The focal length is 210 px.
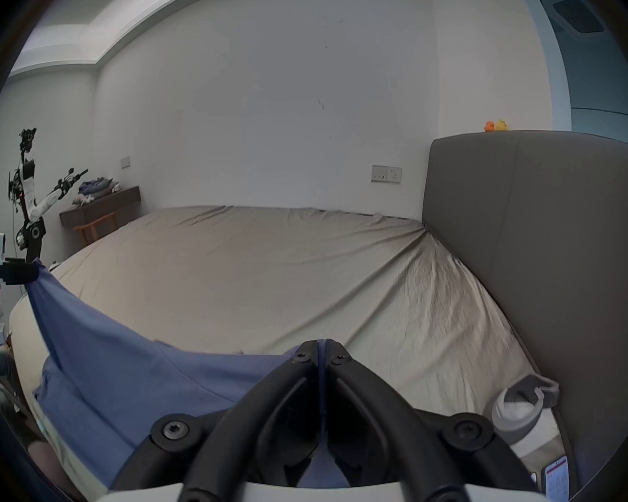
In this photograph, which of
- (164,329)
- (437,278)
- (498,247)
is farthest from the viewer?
(437,278)

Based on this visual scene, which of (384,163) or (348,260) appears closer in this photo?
(348,260)

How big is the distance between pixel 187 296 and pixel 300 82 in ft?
3.928

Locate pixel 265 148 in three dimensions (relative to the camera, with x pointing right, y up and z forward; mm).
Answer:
(-295, 616, 1142)

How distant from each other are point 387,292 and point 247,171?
1.110 metres

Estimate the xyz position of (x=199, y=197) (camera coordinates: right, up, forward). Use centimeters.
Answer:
(-83.0, 38.8, 134.4)

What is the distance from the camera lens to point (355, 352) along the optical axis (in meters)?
0.357

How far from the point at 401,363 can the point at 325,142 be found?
3.685ft

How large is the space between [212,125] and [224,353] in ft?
4.465

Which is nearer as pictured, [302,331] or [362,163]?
[302,331]

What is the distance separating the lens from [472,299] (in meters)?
0.473

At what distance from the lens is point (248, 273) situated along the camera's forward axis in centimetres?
60.6

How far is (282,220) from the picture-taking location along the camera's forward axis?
105.0 cm

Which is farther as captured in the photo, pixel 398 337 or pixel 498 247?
pixel 498 247

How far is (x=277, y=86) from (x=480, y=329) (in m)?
1.428

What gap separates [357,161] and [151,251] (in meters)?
1.143

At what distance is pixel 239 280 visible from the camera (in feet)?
1.884

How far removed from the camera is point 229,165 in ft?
3.992

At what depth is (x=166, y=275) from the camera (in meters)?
0.581

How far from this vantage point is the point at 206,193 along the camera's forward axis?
132.5cm

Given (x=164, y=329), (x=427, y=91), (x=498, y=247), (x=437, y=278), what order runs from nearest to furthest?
(x=164, y=329) < (x=498, y=247) < (x=437, y=278) < (x=427, y=91)

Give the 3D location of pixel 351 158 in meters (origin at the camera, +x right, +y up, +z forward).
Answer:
(0.209, 0.526, 1.102)

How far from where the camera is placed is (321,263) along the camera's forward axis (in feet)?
2.190
